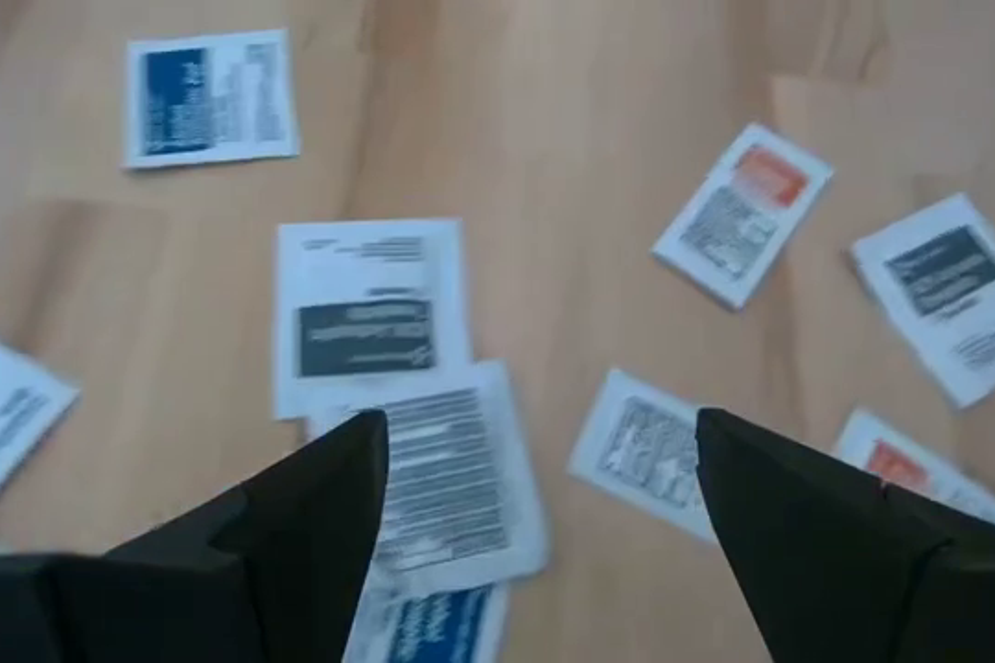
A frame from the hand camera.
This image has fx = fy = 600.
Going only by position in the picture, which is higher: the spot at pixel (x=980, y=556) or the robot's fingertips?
the robot's fingertips
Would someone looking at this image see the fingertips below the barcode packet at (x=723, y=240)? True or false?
true
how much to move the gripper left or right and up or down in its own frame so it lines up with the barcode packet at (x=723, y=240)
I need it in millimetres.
right by 60 millimetres and up by 21 millimetres
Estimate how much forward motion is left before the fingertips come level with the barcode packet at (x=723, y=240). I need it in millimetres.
86 millimetres
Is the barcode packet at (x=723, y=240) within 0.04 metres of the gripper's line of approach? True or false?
false
